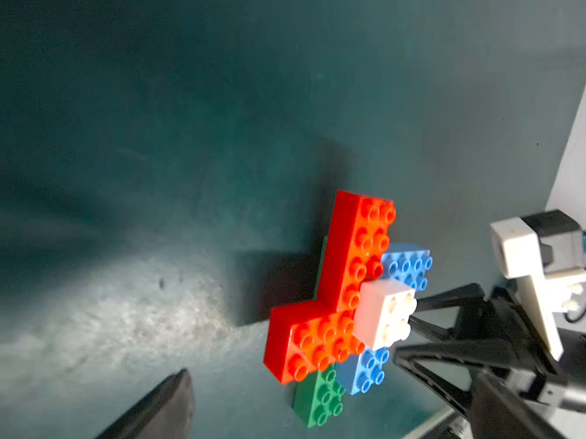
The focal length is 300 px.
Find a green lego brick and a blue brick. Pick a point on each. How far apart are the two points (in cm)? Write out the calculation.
Green lego brick: at (318, 396), depth ≈ 19.7 cm
Blue brick: at (358, 371), depth ≈ 19.1 cm
Offset across the image ≈ 3.2 cm
Depth offset = 19.7 - 19.1 = 0.6 cm
Straight-line distance = √(offset across the image² + depth offset²) = √(3.2² + 0.6²) = 3.3 cm
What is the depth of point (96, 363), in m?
0.12
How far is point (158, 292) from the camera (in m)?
0.13
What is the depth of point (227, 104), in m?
0.13
